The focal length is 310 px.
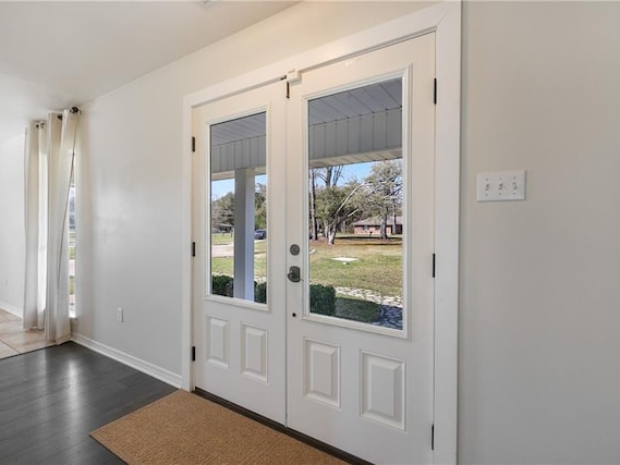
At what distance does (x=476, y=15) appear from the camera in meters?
1.37

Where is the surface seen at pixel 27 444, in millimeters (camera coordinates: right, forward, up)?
(-1625, 1780, -1223)

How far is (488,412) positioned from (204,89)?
2.59 metres

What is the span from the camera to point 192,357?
2386mm

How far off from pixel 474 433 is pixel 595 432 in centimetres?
43

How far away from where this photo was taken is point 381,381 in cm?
162

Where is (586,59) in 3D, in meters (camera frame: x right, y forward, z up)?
(1.05, 1.18, 0.66)

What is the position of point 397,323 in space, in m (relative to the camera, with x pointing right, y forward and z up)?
(0.45, 1.60, -0.47)

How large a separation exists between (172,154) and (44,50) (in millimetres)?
1123

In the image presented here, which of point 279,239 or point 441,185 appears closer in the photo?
point 441,185

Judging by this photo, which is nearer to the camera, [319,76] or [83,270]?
[319,76]

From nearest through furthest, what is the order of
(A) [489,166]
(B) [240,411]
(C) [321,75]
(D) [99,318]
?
(A) [489,166] < (C) [321,75] < (B) [240,411] < (D) [99,318]

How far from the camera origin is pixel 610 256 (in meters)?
1.16

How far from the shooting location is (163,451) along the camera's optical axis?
173 centimetres

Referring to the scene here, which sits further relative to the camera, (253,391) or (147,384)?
(147,384)

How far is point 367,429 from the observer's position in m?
1.66

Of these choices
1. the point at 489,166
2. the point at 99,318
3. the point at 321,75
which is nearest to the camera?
the point at 489,166

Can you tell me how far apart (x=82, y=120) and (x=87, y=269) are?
1.60 metres

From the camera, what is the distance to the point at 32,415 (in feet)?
6.75

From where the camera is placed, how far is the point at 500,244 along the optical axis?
1338 millimetres

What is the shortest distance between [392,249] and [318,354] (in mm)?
758

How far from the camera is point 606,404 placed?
1.17 metres

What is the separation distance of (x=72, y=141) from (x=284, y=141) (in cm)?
280
